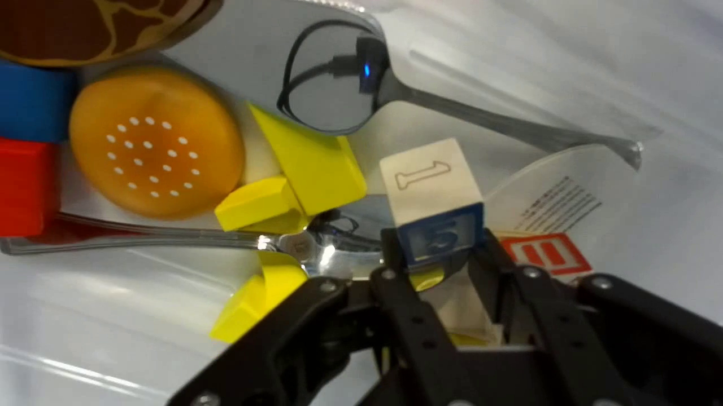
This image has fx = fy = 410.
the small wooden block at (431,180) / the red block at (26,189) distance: 18 cm.
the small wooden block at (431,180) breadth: 3 cm.
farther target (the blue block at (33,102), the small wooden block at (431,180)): The blue block.
